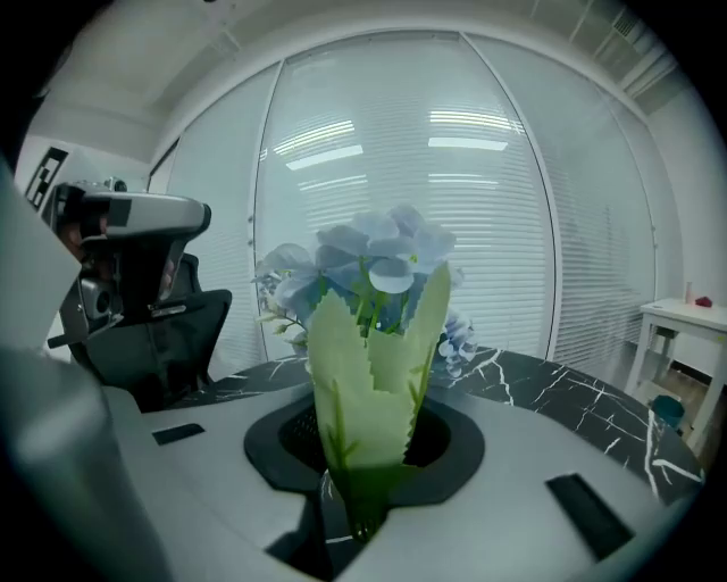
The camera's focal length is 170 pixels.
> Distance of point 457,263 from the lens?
Roughly 48 centimetres.
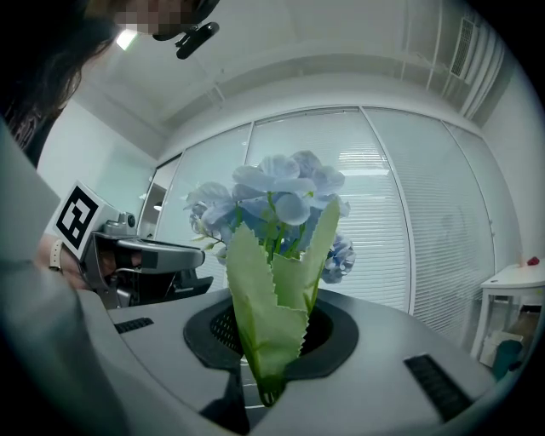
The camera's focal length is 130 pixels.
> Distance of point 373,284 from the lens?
Roughly 52 centimetres.
